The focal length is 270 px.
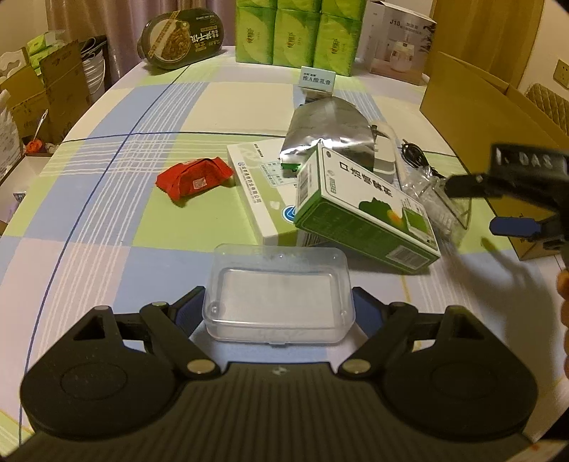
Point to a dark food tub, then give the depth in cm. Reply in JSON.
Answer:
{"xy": [183, 36], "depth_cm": 41.4}

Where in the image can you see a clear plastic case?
(279, 295)

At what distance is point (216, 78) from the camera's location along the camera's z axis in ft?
1.356

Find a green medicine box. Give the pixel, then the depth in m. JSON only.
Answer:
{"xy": [366, 210], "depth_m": 0.153}

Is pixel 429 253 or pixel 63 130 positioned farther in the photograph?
pixel 63 130

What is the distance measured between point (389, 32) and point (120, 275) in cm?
64.6

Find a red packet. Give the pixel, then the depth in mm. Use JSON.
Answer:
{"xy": [194, 177], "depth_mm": 223}

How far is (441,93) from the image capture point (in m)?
0.342

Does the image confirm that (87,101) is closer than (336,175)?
No

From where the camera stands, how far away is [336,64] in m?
0.461

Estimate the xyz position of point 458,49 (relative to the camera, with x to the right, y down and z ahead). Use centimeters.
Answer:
(55.2, -54.9, 54.3)

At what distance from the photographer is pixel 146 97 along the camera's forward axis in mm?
360

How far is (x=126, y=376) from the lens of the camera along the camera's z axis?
50 millimetres

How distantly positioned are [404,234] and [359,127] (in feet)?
0.369

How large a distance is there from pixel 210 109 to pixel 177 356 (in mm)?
344

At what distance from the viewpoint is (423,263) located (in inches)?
7.12

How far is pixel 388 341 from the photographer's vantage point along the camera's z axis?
0.232 ft

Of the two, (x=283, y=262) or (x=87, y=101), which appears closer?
(x=283, y=262)

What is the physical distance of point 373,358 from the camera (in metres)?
0.063

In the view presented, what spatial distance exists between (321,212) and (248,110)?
0.841ft

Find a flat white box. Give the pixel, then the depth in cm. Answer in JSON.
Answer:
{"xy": [263, 185], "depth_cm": 21.0}

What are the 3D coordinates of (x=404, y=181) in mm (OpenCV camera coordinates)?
(134, -49, 263)

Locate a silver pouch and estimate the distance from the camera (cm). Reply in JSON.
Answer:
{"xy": [327, 132], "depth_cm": 22.0}
